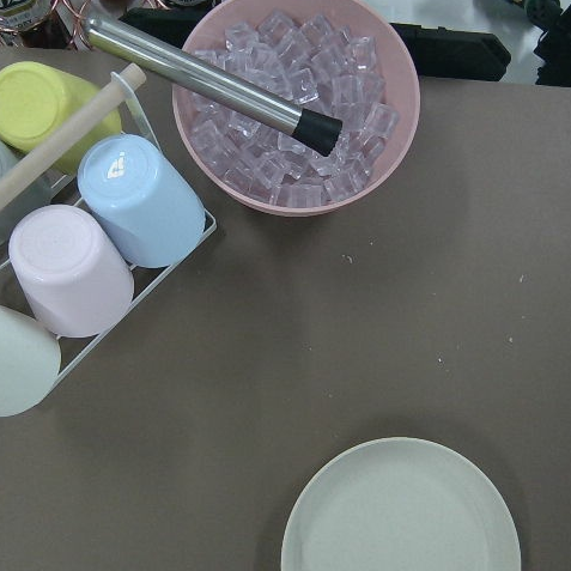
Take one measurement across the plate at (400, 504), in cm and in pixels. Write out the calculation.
Actual span: about 17.7 cm
Edges: (295, 504), (505, 504)
Span in the image = 505 - 295 = 210 px
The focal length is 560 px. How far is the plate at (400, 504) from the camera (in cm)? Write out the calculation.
Distance = focal length * actual span / span in the image = 560 * 17.7 / 210 = 47.2 cm
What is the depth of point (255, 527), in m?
0.475
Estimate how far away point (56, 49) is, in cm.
53.9
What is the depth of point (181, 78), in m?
0.421
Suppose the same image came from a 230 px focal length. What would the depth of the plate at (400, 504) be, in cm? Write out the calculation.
Distance = focal length * actual span / span in the image = 230 * 17.7 / 210 = 19.4 cm
